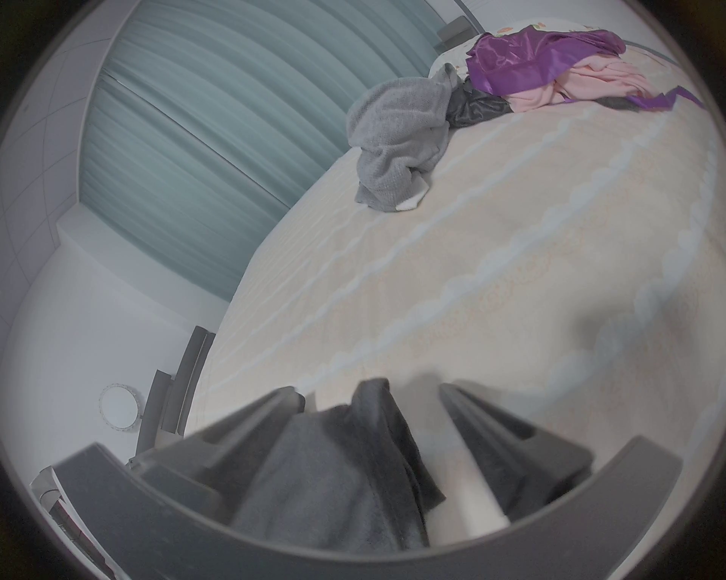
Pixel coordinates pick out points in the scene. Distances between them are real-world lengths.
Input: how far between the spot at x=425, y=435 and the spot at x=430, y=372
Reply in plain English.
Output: The vector from the spot at x=425, y=435 to the spot at x=430, y=372 has a length of 3.6 centimetres.
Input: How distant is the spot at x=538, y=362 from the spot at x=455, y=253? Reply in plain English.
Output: The vector from the spot at x=455, y=253 to the spot at x=538, y=362 has a length of 9.1 centimetres.
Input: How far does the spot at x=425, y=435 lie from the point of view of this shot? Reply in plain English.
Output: The estimated depth of the spot at x=425, y=435 from the camera is 8.9 centimetres.
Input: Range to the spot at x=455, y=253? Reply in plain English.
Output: From the viewpoint of this photo, the spot at x=455, y=253 is 13.5 centimetres away.
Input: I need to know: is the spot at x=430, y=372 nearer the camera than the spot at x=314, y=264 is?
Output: Yes
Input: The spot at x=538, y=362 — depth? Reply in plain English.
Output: By my estimate, the spot at x=538, y=362 is 7.0 centimetres from the camera.
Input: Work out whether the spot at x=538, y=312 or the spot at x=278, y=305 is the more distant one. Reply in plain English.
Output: Between the spot at x=538, y=312 and the spot at x=278, y=305, the object deeper in the scene is the spot at x=278, y=305.
